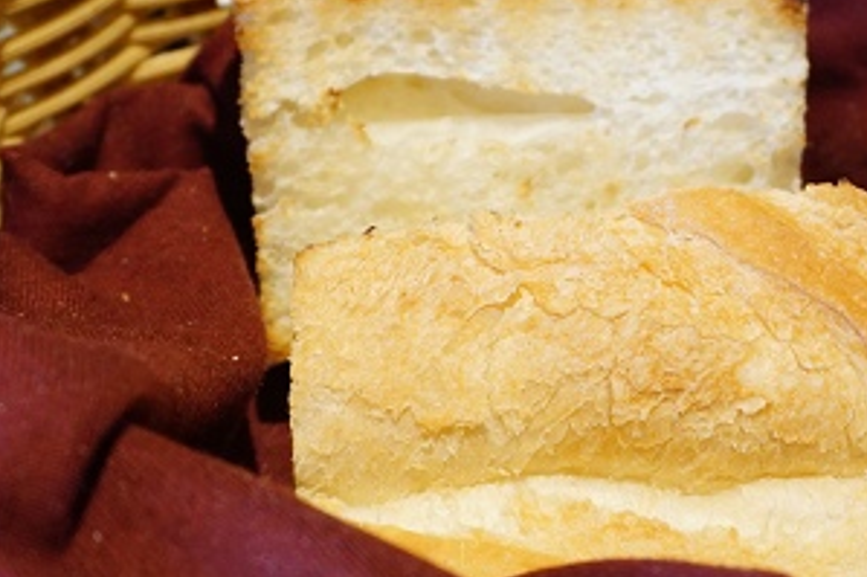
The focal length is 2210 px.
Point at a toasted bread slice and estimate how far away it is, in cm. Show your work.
Pixel: (508, 76)
Opposite edges: (242, 105), (804, 47)
Size in pixels = sqrt((804 - 242)^2 + (105 - 47)^2) = 565 px
Real size: about 8.9 cm
Distance = focal length * real size / size in pixels = 2210 * 8.9 / 565 = 34.8 cm
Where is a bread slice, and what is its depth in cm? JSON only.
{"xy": [656, 401], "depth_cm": 30.5}
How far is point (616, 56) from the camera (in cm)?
35.2
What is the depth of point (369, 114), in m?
0.351
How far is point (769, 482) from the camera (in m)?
0.312
